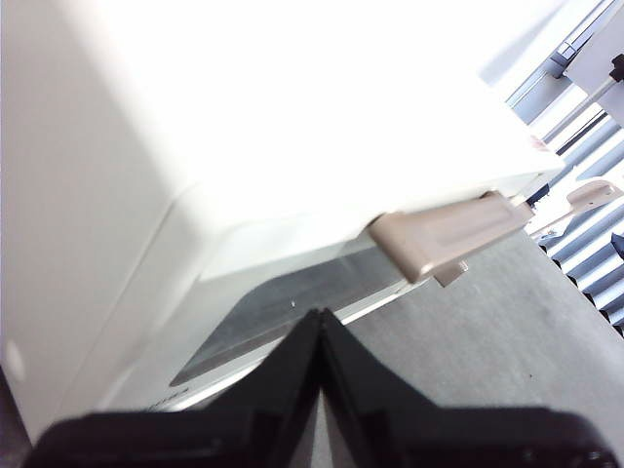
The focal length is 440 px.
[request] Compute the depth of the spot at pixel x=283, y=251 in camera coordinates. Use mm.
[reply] 141
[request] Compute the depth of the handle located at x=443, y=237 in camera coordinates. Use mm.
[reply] 185
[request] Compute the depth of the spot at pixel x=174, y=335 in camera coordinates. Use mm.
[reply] 141
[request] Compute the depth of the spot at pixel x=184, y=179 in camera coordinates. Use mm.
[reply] 105
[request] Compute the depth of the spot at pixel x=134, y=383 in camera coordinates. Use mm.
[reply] 154
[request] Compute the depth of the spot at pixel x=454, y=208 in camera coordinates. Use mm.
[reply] 215
